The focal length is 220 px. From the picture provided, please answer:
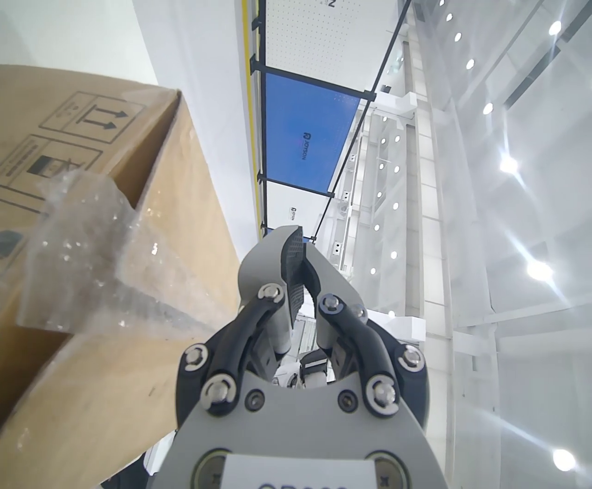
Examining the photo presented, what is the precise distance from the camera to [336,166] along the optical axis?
2687 millimetres

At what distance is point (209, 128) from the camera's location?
1589 mm

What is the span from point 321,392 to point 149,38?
1.408 m

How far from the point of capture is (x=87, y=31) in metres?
0.185

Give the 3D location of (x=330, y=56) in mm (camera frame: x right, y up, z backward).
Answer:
(227, 1525, -1729)

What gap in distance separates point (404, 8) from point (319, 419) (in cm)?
221.9

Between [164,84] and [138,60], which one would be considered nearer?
[138,60]

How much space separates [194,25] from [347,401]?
1724mm

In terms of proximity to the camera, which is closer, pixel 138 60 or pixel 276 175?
pixel 138 60

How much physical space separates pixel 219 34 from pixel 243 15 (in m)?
0.373

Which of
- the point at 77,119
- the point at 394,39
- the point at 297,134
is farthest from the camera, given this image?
the point at 297,134

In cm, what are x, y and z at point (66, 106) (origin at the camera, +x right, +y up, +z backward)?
(-12.9, 7.6, -10.9)

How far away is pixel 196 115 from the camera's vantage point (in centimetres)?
139.3

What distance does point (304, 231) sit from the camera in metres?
4.140

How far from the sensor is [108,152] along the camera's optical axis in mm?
100

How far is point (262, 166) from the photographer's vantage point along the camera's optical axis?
9.815ft

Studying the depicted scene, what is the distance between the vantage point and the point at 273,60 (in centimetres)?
186.2

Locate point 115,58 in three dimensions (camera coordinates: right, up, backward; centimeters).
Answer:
(-20.9, 20.8, -22.4)

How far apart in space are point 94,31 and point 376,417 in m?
0.372

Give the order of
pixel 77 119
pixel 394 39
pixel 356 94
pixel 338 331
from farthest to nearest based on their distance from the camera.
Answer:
pixel 356 94 → pixel 394 39 → pixel 77 119 → pixel 338 331

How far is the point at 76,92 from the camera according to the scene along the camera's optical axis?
0.114 meters

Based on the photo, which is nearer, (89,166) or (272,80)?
(89,166)

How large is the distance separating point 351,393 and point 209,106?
6.152 feet
